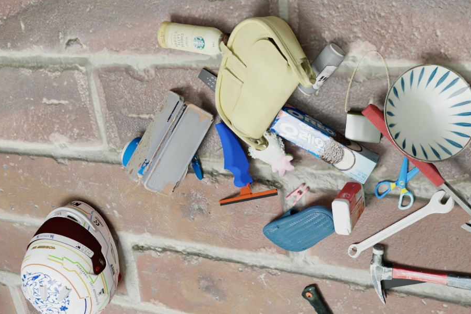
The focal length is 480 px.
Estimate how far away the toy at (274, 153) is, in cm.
104.7
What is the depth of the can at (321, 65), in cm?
93.8
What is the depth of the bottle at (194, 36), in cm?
99.4
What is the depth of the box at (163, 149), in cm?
108.1
